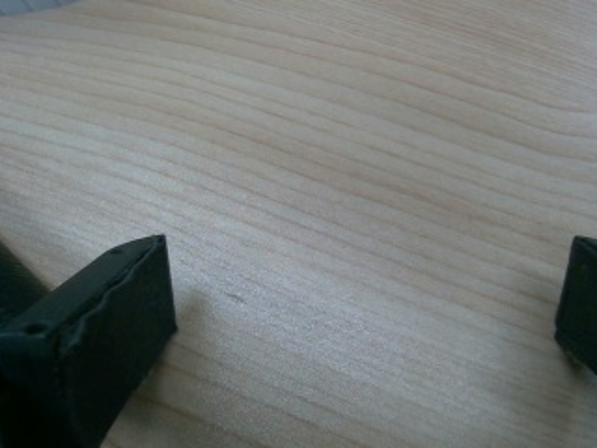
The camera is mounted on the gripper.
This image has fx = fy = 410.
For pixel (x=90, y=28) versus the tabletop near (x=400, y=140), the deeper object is pixel (x=90, y=28).
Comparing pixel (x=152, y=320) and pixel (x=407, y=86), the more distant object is pixel (x=407, y=86).
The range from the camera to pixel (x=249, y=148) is 4.7 inches.
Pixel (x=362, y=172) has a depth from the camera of 4.5 inches.
